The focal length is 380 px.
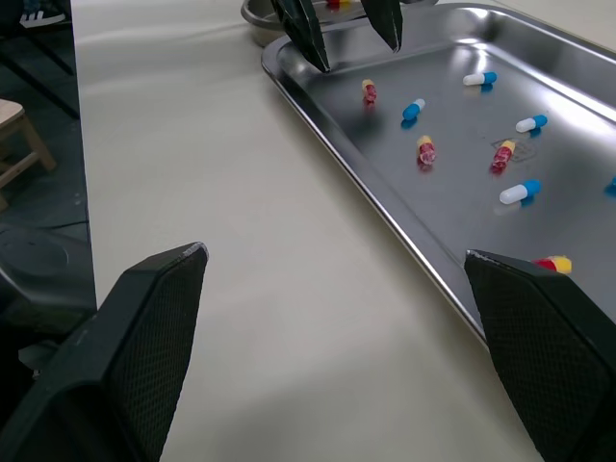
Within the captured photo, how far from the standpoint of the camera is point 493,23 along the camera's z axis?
29.2cm

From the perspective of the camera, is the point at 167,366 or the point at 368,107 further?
the point at 368,107

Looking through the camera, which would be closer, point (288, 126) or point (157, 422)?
point (157, 422)

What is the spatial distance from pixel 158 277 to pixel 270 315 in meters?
0.079

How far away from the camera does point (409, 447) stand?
11.4 centimetres

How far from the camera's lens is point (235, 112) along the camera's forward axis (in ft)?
0.810

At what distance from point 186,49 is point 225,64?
0.158ft

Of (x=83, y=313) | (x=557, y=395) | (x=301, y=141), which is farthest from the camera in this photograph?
(x=83, y=313)

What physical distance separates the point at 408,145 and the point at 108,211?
0.167 meters

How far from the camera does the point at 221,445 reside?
0.361 ft

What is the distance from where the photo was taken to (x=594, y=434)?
0.192ft

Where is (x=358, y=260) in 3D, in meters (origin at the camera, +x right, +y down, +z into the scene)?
(0.022, 0.012, 0.163)

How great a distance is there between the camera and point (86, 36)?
33.7 cm

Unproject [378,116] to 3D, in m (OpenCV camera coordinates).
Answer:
(0.045, -0.074, 0.239)

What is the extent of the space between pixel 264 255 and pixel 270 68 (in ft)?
0.436

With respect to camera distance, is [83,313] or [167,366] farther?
[83,313]

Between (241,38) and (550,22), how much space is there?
278mm

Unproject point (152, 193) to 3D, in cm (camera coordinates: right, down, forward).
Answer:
(-8.2, -2.1, 19.7)

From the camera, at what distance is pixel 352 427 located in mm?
119

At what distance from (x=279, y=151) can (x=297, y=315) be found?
0.107 meters

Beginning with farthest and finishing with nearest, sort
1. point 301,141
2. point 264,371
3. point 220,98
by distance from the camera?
point 220,98 > point 301,141 > point 264,371

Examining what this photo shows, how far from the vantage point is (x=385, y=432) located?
117 mm

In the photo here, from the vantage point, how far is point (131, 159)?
0.713 ft
